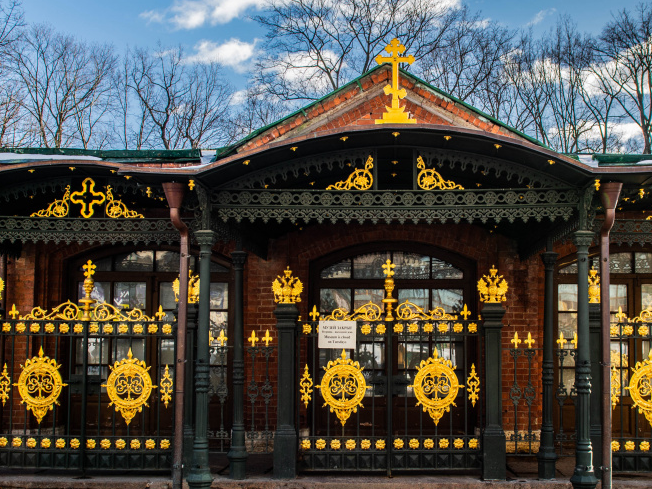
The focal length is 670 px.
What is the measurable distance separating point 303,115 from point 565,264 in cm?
459

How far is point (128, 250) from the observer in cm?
1031

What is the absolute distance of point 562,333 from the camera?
9.69 metres

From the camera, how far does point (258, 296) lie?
9.85 metres

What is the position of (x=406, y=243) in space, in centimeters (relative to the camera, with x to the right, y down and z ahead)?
(118, -1, 971)

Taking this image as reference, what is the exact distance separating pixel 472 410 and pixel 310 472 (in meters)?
2.84

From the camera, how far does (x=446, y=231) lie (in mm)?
9575

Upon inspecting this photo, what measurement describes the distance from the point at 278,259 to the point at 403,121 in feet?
11.2

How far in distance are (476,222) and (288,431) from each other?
3940mm

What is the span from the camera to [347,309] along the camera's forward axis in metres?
9.73

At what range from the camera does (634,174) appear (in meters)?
6.10

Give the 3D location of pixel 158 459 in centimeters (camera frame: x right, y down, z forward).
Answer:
(-187, 242, 773)

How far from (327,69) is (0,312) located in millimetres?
22845

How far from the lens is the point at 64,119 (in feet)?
99.8

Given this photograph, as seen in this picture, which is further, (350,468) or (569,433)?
(569,433)

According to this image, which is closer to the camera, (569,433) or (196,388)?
(196,388)

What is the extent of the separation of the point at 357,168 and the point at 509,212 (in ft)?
5.39

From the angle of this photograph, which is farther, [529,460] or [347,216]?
[529,460]

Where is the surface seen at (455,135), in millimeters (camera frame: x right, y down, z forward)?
(1203, -1012, 6168)

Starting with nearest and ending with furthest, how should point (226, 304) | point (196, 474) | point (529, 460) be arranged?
point (196, 474) → point (529, 460) → point (226, 304)

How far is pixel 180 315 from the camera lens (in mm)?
6815

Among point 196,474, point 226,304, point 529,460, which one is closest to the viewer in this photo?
point 196,474

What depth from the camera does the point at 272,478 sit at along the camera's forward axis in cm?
739
